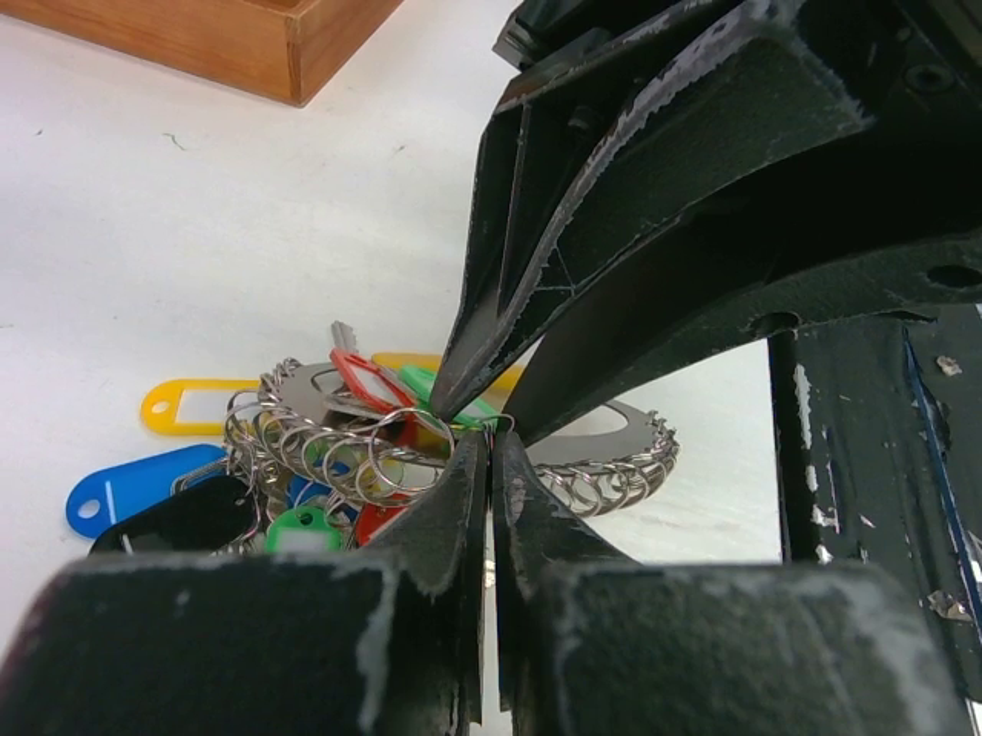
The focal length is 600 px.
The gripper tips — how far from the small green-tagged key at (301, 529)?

~6.5 cm

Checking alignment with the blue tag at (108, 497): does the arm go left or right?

Left

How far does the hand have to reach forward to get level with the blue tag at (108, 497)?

~0.6 cm

